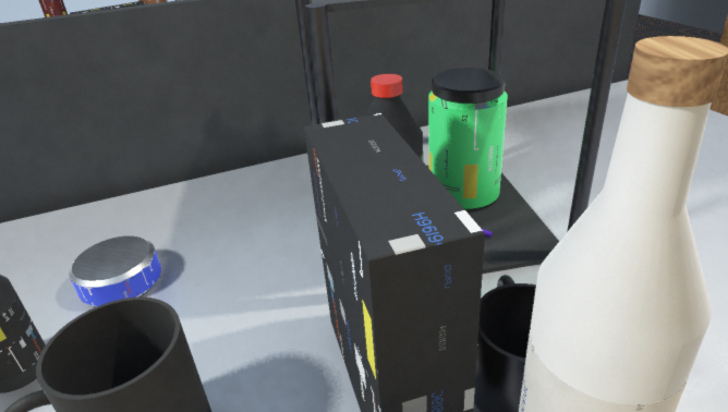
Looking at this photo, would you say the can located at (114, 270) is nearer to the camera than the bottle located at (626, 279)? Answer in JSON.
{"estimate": false}
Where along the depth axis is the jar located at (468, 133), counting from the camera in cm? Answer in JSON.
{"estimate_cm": 57.7}
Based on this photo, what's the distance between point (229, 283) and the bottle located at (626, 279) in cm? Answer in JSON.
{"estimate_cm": 43.2}
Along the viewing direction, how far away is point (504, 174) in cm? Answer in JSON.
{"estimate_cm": 71.7}
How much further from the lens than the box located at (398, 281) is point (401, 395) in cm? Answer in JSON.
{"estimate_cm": 4.6}
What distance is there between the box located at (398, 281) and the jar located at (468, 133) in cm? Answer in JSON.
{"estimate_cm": 35.0}
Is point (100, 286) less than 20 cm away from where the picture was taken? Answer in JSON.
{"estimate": false}
